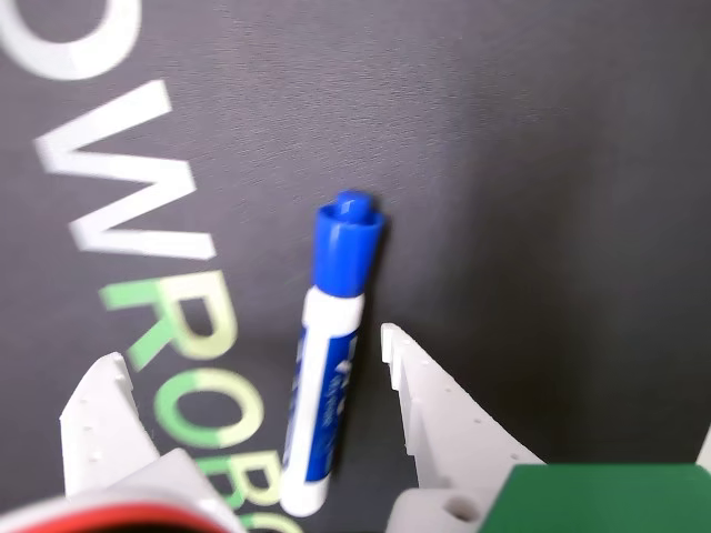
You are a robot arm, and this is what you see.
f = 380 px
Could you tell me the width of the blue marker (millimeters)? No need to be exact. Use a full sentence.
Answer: A grasp on the blue marker requires a jaw opening of about 17 mm.
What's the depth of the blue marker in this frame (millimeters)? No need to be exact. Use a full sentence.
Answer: The distance between the lens and the blue marker is 118 mm.
